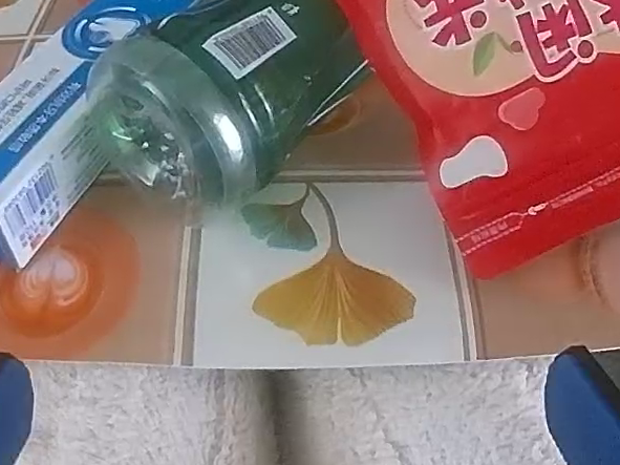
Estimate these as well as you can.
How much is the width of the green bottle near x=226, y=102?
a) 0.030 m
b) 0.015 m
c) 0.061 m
c
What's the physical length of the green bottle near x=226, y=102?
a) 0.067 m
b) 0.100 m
b
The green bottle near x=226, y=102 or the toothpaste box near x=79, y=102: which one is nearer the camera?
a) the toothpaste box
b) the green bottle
b
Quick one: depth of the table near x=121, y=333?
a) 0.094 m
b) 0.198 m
b
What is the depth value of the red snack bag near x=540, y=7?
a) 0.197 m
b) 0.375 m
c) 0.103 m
a
